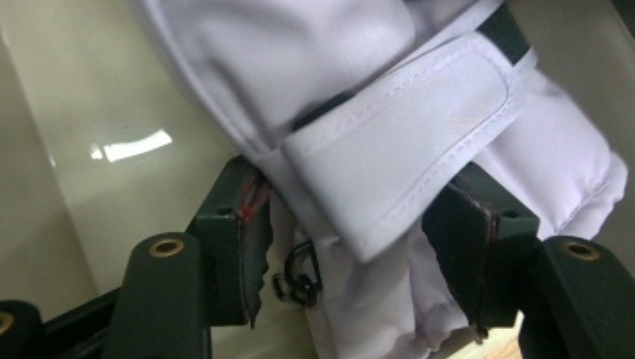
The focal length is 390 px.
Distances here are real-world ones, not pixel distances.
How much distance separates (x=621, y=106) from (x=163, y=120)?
0.165 meters

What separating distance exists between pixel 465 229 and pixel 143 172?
4.89 inches

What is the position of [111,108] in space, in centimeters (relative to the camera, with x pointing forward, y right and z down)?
(15.5, -8.3, -2.9)

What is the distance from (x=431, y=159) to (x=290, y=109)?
31mm

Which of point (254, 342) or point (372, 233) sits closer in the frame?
point (372, 233)

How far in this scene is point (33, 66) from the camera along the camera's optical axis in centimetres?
15.1

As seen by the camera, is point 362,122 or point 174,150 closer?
point 362,122

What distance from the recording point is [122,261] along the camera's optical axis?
144 mm

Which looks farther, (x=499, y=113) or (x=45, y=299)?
(x=45, y=299)

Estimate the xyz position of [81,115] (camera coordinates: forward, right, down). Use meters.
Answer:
(0.151, -0.093, -0.026)

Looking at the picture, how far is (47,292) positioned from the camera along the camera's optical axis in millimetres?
128

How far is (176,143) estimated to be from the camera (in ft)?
0.517

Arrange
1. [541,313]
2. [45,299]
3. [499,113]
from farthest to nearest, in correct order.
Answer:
[45,299] > [499,113] > [541,313]

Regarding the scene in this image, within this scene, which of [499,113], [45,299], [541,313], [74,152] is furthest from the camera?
[74,152]

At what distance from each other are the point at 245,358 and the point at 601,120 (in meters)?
0.155

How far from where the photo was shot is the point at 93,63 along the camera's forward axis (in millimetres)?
157

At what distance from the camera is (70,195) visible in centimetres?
14.4

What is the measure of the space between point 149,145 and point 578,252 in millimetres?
145

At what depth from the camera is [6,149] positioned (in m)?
0.135

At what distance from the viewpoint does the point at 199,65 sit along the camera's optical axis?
8.0cm

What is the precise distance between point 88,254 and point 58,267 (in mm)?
10

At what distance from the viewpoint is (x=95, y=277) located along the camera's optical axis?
5.52 inches

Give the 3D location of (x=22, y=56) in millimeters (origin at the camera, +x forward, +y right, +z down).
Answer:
(151, -117, -49)
